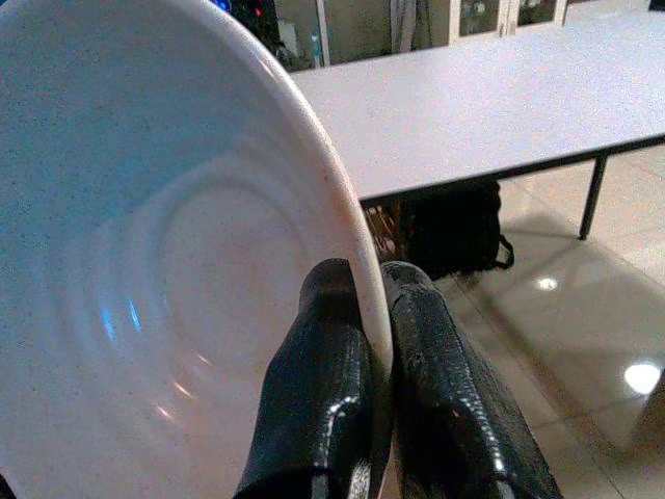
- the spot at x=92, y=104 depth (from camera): 113 mm
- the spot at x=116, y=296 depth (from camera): 144 mm
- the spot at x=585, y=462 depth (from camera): 846 mm
